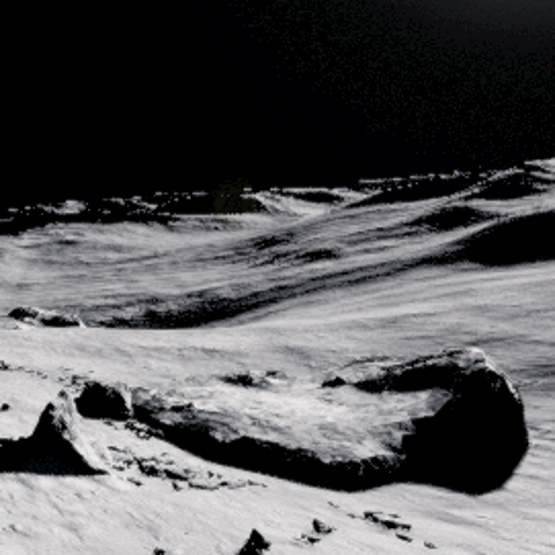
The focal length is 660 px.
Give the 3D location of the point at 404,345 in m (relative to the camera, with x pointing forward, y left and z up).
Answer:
(74.79, -13.06, -7.83)

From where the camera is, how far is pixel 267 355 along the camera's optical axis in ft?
232

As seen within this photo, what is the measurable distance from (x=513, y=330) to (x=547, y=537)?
171 ft

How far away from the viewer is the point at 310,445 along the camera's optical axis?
3480 centimetres

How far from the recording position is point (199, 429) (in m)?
36.3

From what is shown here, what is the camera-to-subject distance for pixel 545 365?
205 ft

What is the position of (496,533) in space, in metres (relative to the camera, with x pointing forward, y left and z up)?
(27.26, -8.35, -10.27)

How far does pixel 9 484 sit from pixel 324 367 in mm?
46722

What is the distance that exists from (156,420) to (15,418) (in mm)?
9132

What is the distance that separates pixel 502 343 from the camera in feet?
236

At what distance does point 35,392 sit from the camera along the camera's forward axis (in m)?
42.6

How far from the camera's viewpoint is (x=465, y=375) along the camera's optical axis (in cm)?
4503

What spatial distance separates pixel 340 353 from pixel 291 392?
22741 mm

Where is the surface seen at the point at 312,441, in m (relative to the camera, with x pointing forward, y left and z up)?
(35.38, -1.62, -8.93)

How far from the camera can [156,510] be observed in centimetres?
2222

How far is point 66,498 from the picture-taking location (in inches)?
825
